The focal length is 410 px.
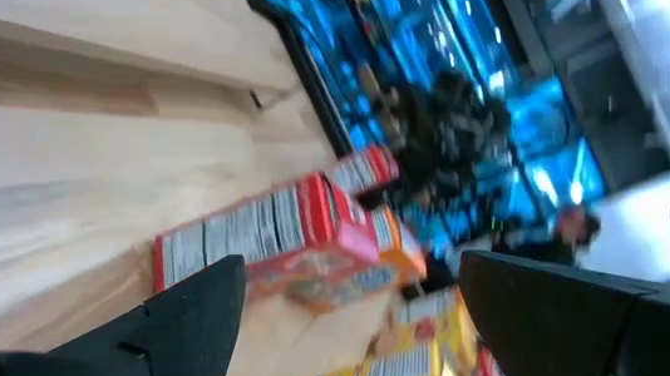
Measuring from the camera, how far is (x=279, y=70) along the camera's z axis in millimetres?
463

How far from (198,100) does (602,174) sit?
288.2cm

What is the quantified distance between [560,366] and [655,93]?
3.131 metres

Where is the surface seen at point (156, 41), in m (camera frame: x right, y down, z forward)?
(-0.115, -0.093, 0.255)

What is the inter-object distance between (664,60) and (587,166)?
69.1 centimetres

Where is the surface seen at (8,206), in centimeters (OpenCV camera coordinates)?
(-15.3, 0.8, 18.0)

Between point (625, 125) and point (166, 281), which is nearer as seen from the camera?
point (166, 281)

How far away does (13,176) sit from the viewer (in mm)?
188

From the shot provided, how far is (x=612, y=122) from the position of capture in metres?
2.577

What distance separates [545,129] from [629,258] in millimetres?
990

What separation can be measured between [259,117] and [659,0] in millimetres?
2844

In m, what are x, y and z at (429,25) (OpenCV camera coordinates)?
(0.583, -1.007, 2.579)

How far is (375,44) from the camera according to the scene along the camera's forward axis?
8.640 feet

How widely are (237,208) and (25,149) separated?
0.113 meters

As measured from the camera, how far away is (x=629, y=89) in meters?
2.540

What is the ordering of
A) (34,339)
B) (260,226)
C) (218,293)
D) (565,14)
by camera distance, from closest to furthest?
1. (218,293)
2. (34,339)
3. (260,226)
4. (565,14)

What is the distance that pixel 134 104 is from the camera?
288 mm

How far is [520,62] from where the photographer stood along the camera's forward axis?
2601mm

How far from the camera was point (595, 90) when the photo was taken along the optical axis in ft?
8.423

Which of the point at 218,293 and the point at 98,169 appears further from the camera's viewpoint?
the point at 98,169

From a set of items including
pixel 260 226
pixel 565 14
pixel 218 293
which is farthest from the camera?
pixel 565 14

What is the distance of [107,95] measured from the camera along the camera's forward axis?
26.5 centimetres
